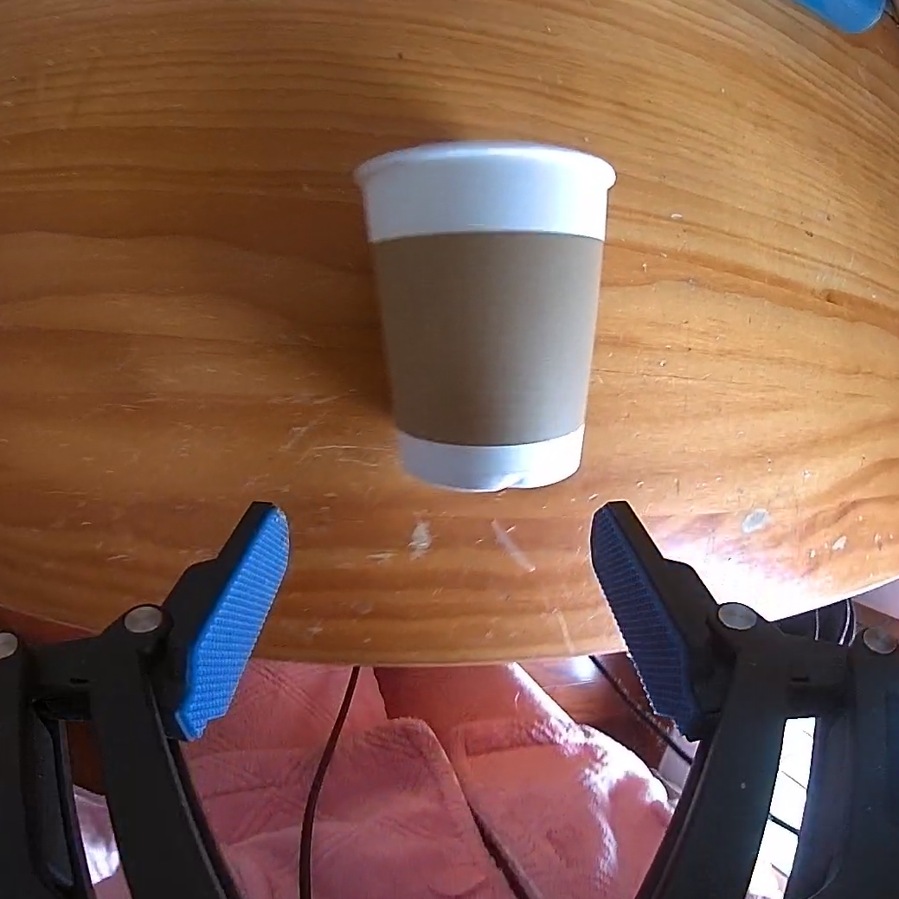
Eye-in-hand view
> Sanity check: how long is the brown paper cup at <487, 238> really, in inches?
3.4 in
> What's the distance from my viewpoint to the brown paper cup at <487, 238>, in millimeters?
119 mm
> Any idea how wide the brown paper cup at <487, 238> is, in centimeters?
5.6 cm
